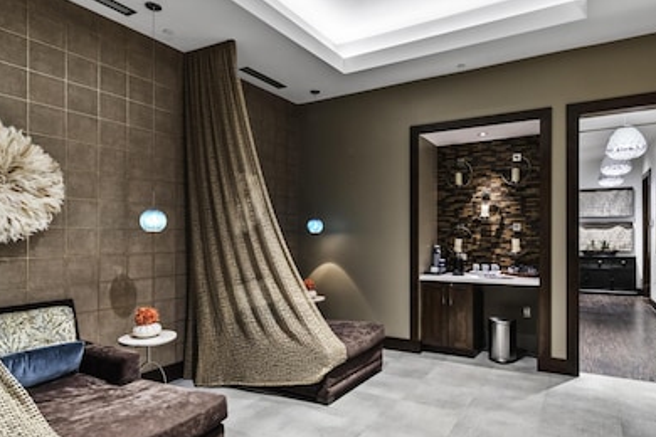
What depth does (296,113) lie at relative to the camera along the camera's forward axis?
19.5 feet

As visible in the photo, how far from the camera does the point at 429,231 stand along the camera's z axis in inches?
215

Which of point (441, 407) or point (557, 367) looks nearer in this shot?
point (441, 407)

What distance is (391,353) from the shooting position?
493cm

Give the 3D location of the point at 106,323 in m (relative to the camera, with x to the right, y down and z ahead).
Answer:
(-1.78, 0.85, 3.46)

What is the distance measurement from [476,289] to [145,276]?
3.49 m

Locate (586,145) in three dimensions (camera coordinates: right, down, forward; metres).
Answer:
(4.84, -1.34, 8.52)

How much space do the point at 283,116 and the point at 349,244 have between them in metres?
1.83

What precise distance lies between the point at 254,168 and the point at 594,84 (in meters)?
3.20

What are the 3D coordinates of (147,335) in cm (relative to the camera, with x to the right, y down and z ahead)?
(-134, 87, 318)

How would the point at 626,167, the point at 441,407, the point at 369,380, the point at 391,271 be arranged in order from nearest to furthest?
the point at 441,407, the point at 369,380, the point at 391,271, the point at 626,167

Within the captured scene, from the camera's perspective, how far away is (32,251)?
299 cm

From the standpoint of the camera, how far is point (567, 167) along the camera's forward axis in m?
4.26

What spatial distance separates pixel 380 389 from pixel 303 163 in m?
3.18

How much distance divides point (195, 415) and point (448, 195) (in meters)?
4.53

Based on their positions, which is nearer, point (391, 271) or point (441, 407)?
point (441, 407)

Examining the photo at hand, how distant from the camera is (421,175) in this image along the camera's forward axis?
17.1ft

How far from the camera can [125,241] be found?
3.65m

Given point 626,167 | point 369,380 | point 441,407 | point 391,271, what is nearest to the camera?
point 441,407

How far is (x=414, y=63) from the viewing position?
4.62 metres

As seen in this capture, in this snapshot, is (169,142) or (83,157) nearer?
(83,157)

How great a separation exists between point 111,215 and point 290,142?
2.75 metres

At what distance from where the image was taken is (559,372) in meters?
4.17
